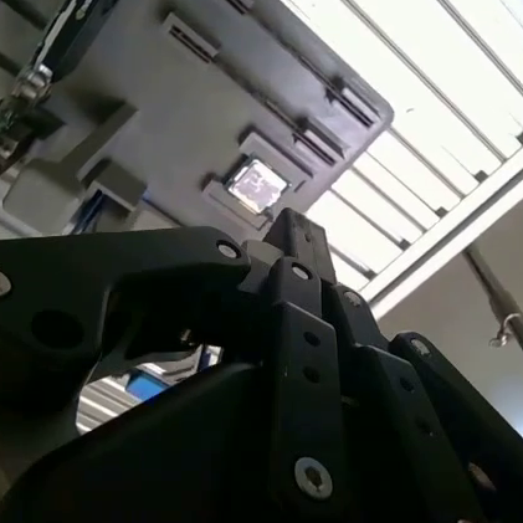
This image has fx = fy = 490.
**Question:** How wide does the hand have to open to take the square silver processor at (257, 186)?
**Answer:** 0.036 metres

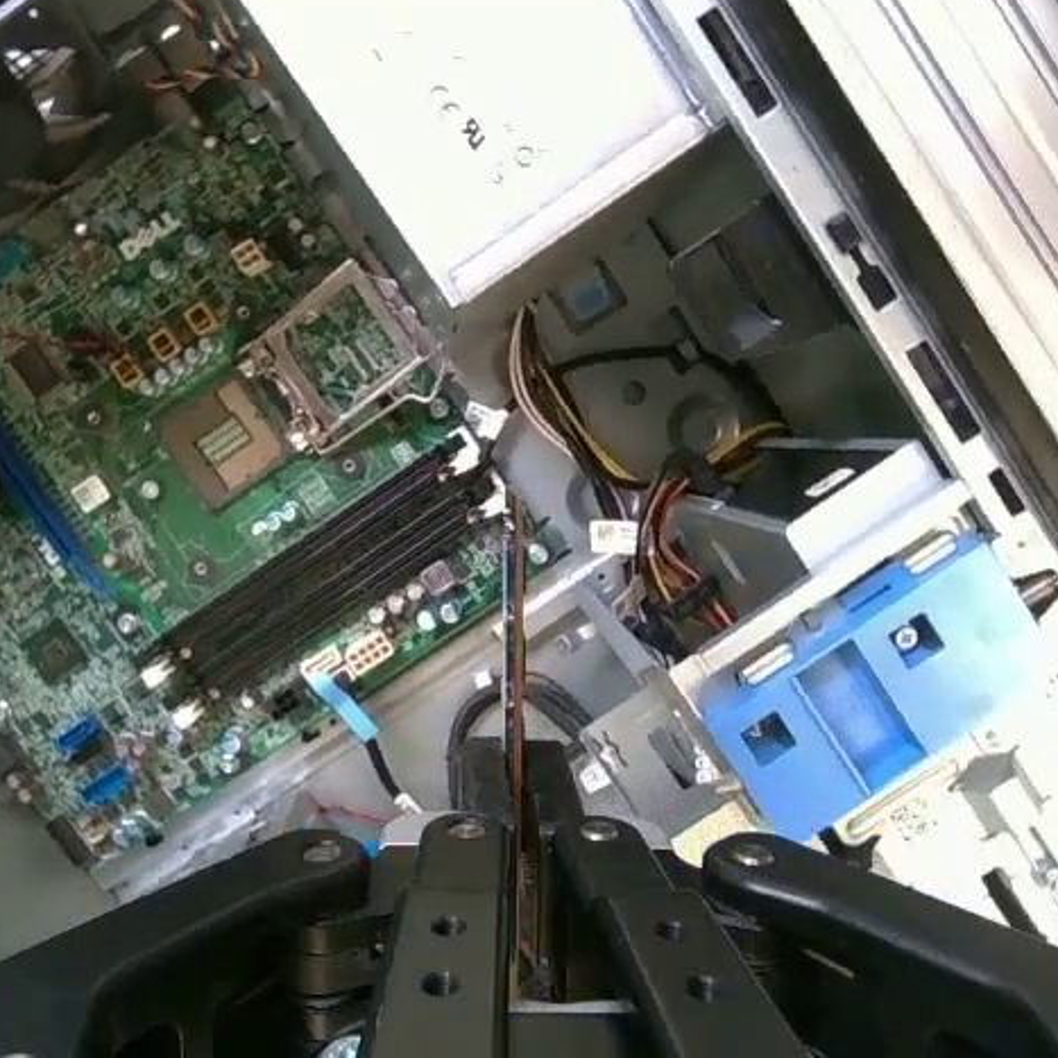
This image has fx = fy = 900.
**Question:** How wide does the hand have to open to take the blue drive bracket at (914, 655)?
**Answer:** 0.044 metres

